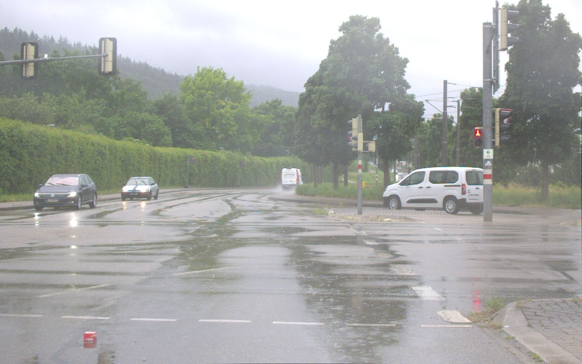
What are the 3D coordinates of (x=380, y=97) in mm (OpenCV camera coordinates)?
(4778, -4181, 53991)

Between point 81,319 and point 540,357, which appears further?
point 81,319

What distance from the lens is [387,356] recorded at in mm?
8352

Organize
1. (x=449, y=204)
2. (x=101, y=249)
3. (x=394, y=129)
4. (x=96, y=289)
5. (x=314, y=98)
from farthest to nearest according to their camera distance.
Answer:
(x=314, y=98) → (x=394, y=129) → (x=449, y=204) → (x=101, y=249) → (x=96, y=289)

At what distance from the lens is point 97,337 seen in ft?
29.3

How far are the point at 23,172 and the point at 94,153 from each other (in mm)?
14774

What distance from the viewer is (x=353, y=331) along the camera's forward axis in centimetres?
958

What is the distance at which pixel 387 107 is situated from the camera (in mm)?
55585

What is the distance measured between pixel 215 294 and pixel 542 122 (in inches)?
1395

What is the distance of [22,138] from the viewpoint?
53.4m

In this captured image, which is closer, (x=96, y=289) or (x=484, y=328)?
(x=484, y=328)

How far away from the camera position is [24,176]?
5372 cm

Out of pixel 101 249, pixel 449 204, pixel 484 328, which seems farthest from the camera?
pixel 449 204

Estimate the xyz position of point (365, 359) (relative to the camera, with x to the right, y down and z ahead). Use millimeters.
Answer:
(607, 1426, 8223)

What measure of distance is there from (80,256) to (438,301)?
771 cm

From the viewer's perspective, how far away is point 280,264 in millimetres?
16384

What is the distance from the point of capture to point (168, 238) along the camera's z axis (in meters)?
22.2

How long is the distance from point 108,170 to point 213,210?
37524 mm

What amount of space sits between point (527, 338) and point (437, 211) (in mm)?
28217

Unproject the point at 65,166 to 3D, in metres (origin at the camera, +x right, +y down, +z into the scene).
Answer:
(-13.14, -0.66, 61.03)

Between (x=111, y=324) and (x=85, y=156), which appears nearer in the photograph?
(x=111, y=324)

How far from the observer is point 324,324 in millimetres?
10102

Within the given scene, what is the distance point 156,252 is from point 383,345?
10.3m
